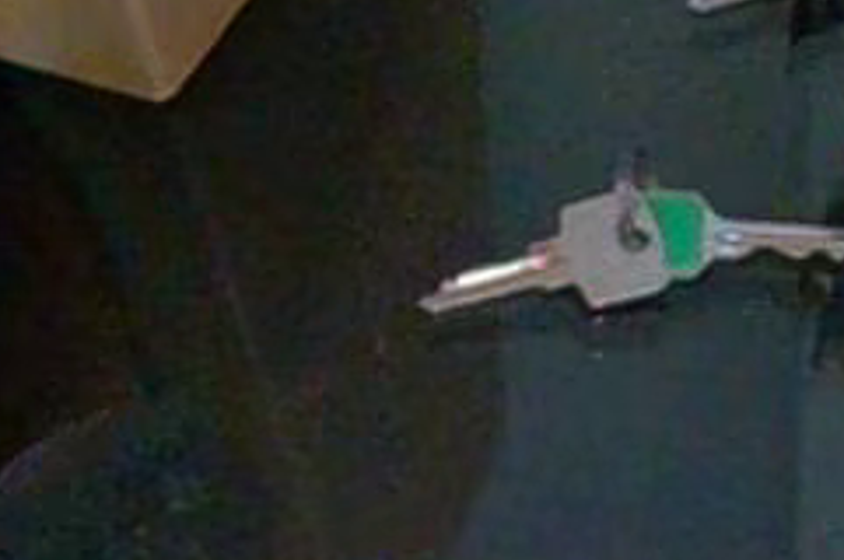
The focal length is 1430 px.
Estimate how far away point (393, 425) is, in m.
0.296
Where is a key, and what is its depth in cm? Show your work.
Location: (604, 250)
Edges: (421, 305), (660, 236)
Span in pixels = √((660 − 421)² + (305 − 236)²) = 249 px
Real span ≈ 5.4 cm
Distance from the camera = focal length × real span / span in pixels = 1430 × 5.4 / 249 = 31.0 cm
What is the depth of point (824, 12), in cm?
36.0
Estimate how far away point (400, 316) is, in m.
0.310
